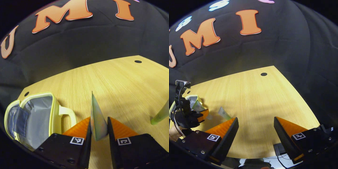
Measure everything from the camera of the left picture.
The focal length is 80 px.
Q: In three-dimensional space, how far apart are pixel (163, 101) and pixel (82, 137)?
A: 27.3 cm
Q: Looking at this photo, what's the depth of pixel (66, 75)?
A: 46.7 cm
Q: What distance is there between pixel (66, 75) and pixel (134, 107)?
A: 41.2 cm
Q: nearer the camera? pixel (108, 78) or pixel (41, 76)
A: pixel (108, 78)
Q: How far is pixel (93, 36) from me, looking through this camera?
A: 38.8 cm
